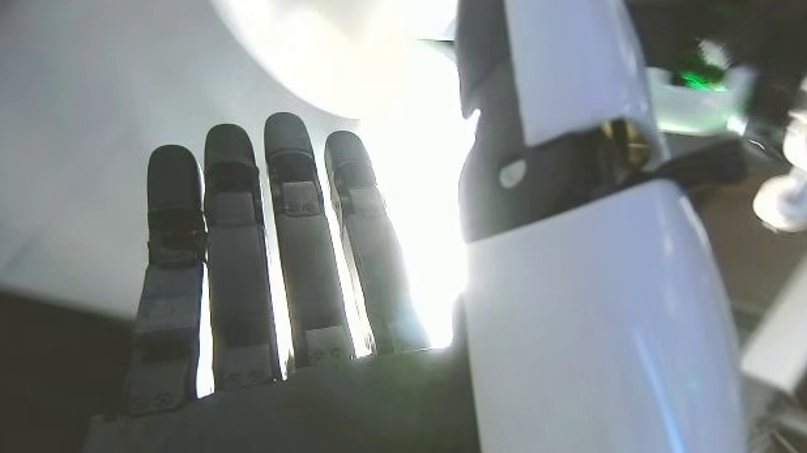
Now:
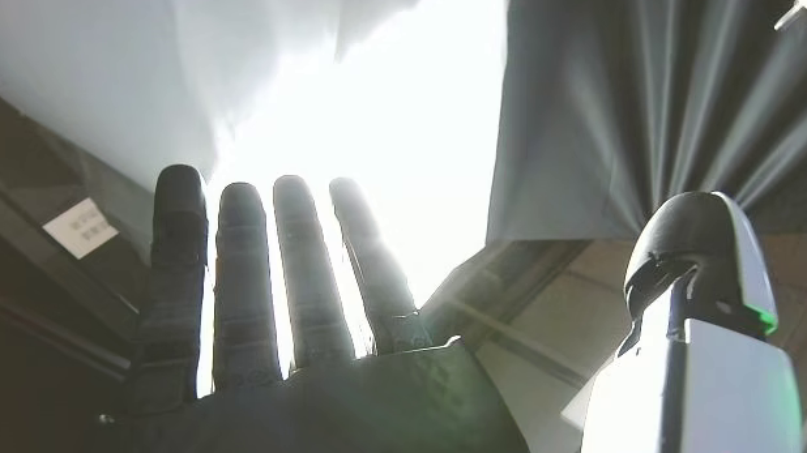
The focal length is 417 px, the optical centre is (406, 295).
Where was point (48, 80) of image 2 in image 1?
[95, 280]
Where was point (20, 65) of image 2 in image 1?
[71, 282]
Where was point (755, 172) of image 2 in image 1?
out of view
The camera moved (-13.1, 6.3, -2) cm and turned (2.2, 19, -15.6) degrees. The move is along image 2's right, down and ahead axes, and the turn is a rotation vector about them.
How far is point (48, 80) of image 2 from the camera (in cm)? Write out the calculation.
Same point in image 1: (95, 280)
Lens distortion: too large to triangulate
Estimated depth ≈ 29.5 cm
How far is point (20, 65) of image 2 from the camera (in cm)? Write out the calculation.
Same point in image 1: (71, 282)
Lens distortion: too large to triangulate
Estimated depth ≈ 27.6 cm
